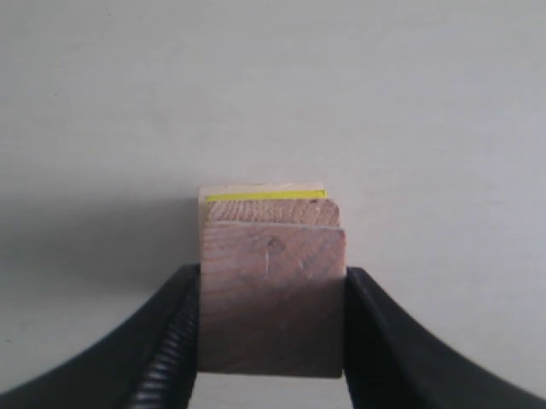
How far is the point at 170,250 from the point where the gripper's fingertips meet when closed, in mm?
229

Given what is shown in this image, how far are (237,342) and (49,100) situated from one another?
32.8cm

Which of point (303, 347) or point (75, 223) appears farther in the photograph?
point (75, 223)

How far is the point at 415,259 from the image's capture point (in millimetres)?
339

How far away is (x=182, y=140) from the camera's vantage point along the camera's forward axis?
13.42 inches

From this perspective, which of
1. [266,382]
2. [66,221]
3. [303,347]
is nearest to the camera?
[303,347]

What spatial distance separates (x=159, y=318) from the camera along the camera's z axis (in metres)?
0.086

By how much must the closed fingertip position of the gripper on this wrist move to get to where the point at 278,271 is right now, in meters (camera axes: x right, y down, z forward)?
(0.000, -0.010, -0.011)

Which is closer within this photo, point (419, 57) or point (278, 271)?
point (278, 271)

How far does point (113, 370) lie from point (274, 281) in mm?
48

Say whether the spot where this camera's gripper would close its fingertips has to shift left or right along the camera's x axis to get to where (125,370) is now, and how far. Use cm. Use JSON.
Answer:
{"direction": "left", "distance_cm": 2.5}

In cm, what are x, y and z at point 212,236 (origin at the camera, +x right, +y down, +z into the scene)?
(-1.5, 1.3, 10.9)

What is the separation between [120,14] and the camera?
0.348 meters

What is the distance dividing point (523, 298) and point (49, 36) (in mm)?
437

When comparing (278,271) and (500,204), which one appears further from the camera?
(500,204)

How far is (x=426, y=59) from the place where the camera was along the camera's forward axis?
0.354m

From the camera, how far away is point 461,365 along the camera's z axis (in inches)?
2.80

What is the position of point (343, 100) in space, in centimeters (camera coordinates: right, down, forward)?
(6.0, -7.0, 34.9)

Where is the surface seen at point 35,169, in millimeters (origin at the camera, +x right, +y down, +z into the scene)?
(-186, -13, 335)

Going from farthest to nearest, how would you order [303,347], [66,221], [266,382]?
[66,221] > [266,382] > [303,347]

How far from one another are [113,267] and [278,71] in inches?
8.11

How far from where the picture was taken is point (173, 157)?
0.339 meters

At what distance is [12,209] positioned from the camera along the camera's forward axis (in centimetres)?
33.1

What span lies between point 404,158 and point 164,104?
20.2 cm

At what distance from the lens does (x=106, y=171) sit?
0.336 m

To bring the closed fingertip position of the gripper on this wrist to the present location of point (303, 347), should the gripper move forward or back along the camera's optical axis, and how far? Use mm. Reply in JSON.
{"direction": "back", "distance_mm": 43}

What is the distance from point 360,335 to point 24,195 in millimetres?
320
